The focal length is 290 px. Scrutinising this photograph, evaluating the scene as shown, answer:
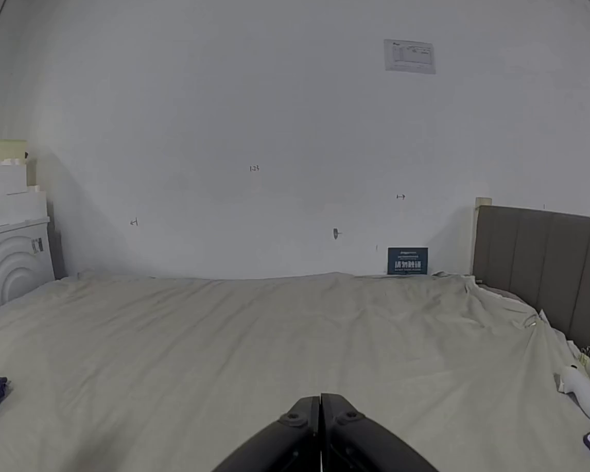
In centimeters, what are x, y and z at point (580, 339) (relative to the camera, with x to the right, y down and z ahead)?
(59.2, 19.8, 37.9)

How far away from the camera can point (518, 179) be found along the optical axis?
105.3 centimetres

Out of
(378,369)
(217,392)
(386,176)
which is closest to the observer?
(217,392)

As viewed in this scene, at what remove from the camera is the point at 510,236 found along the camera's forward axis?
2.453ft

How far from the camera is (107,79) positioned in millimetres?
1265

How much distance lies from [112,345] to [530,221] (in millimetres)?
1145

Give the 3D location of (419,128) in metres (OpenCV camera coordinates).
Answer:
(0.505, -0.460, 1.102)

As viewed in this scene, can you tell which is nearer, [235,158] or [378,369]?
[378,369]

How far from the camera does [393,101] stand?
43.46 inches

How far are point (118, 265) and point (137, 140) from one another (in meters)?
0.641

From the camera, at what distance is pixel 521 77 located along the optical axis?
97.8 centimetres

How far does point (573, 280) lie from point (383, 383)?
1.597 ft

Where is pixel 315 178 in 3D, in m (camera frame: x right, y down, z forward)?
(0.083, -0.238, 1.191)

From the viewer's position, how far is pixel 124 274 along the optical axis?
137.9 centimetres

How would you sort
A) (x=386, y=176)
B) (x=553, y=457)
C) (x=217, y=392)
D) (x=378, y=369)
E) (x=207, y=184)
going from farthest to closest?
1. (x=207, y=184)
2. (x=386, y=176)
3. (x=378, y=369)
4. (x=217, y=392)
5. (x=553, y=457)

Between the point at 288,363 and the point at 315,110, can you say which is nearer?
the point at 288,363

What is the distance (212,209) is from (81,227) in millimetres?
858

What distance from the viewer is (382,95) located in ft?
3.634

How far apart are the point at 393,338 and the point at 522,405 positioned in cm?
32.1

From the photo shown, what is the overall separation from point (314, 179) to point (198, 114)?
24.02 inches

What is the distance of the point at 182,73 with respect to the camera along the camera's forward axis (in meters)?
1.209

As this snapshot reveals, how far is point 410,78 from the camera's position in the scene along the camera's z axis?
1078 mm

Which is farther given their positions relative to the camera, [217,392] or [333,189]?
[333,189]
